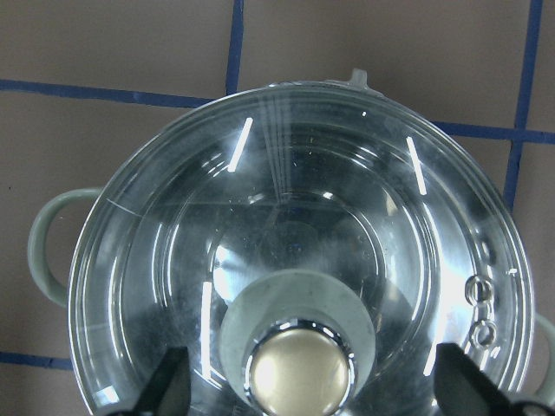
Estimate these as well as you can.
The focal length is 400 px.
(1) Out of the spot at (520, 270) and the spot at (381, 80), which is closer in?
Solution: spot at (520, 270)
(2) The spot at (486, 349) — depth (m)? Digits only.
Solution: 0.212
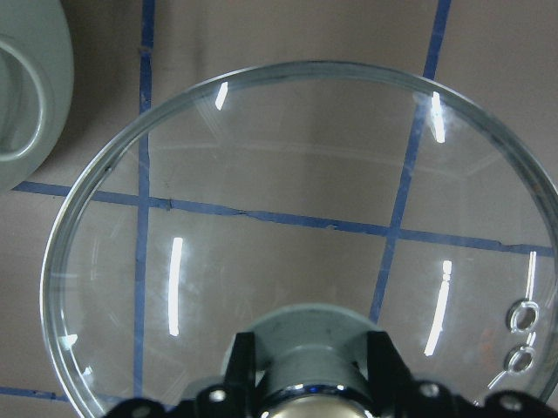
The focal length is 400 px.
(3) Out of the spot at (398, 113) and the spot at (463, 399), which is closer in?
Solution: spot at (463, 399)
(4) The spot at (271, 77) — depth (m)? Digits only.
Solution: 0.191
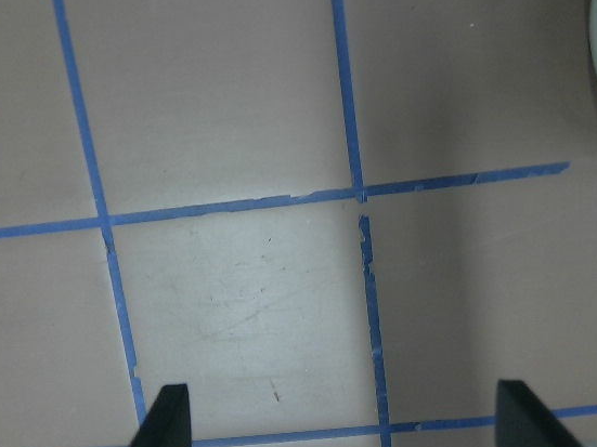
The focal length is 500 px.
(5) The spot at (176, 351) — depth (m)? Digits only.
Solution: 0.515
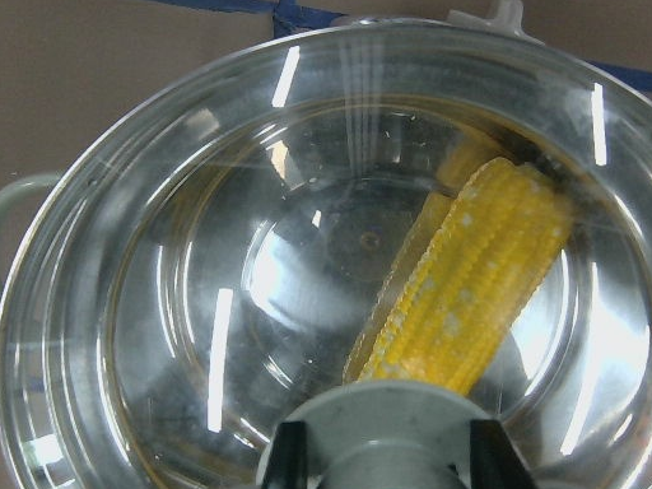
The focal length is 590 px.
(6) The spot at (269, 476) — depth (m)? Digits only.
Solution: 0.127
